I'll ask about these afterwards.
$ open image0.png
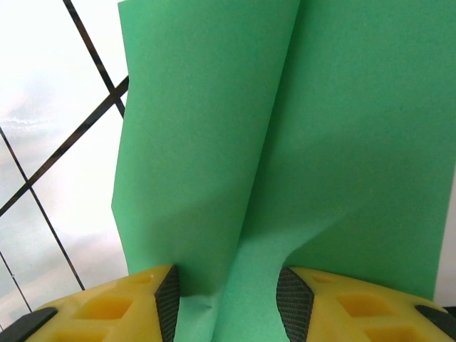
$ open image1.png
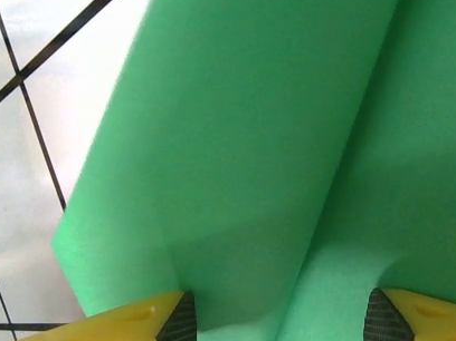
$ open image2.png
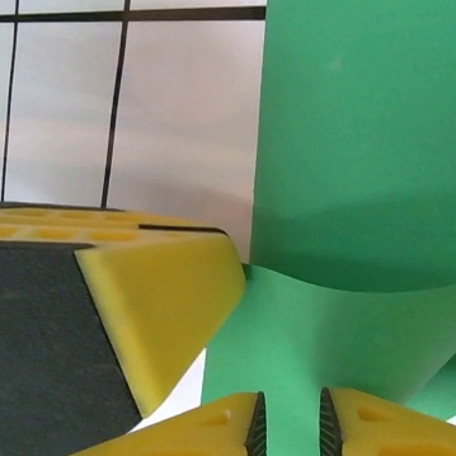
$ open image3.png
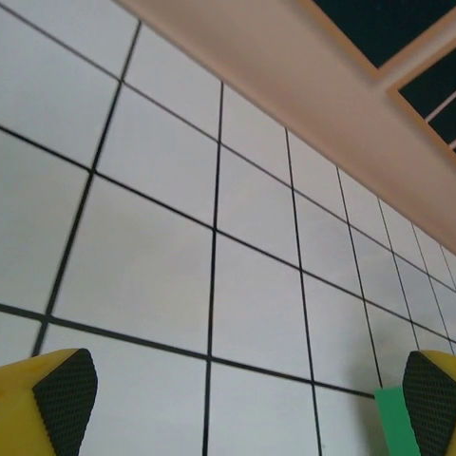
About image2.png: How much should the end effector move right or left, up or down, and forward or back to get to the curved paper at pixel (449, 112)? Right 33mm; up 48mm; forward 37mm
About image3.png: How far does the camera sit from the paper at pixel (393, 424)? 279mm
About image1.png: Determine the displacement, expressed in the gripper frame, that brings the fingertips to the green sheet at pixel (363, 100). Right 15mm; up 44mm; forward 10mm
